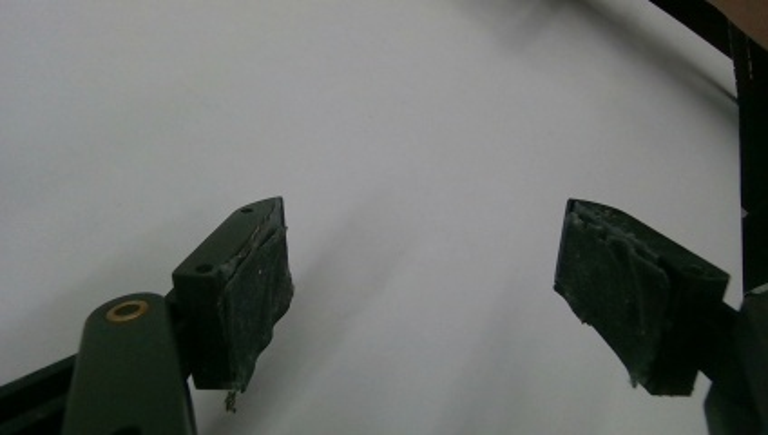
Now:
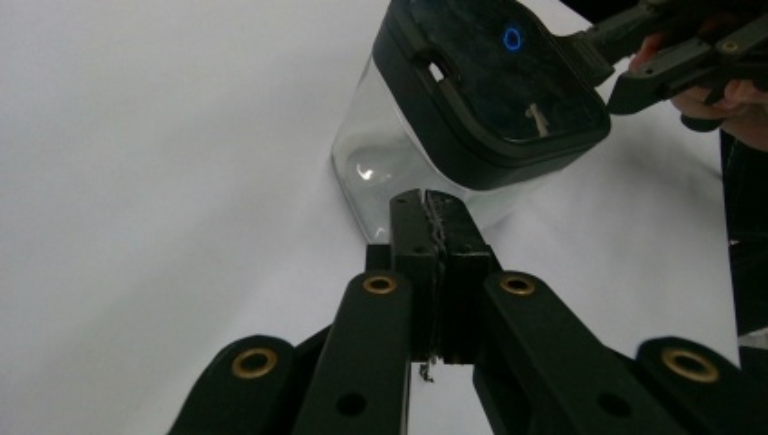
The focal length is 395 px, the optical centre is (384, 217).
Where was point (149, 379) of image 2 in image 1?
[134, 188]
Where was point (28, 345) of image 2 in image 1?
[29, 143]
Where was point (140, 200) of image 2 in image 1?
[140, 51]
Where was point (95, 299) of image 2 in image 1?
[91, 120]
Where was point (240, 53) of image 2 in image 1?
out of view
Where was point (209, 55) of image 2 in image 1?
out of view
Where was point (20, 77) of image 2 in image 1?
out of view
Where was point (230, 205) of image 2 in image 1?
[224, 68]
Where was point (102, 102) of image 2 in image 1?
out of view
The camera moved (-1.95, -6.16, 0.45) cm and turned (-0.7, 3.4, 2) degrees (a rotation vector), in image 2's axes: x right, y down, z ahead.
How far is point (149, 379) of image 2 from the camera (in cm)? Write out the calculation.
Same point in image 1: (134, 188)
Lens distortion: small
With the camera's turn undone = (134, 188) rotated by (0.7, -3.4, -2) degrees = (99, 191)
Disparity in y = 191 − 379 = -188 px
Pixels from centre = 191 − 217 = -26 px
Depth = (focal length × move down − pixels from centre × move ahead) / disparity = (395 × (-6.16) − (-26) × 0.45) / (-188) = (-2433.2 − (-11.7)) / (-188) = -2421.5 / (-188) = 12.9 cm
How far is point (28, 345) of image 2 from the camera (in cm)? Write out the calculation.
Same point in image 1: (29, 143)
Lens distortion: small
With the camera's turn undone = (29, 143) rotated by (0.7, -3.4, -2) degrees = (-19, 147)
Disparity in y = 147 − 345 = -198 px
Pixels from centre = 147 − 217 = -70 px
Depth = (focal length × move down − pixels from centre × move ahead) / disparity = (395 × (-6.16) − (-70) × 0.45) / (-198) = (-2433.2 − (-31.5)) / (-198) = -2401.7 / (-198) = 12.1 cm
